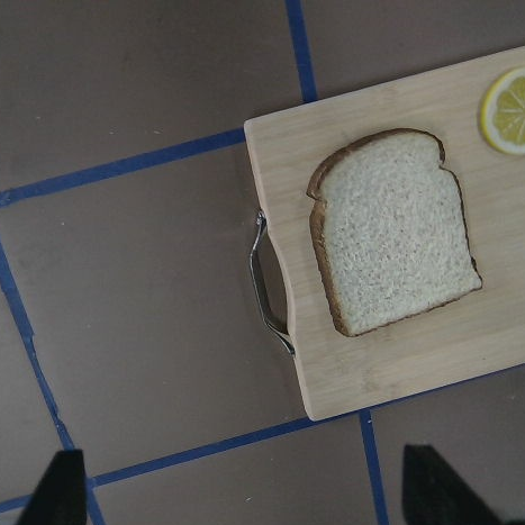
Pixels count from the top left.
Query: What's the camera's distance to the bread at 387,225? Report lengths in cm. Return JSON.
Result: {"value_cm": 36.3}
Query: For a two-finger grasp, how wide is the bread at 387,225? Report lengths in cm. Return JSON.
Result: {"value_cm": 10.6}
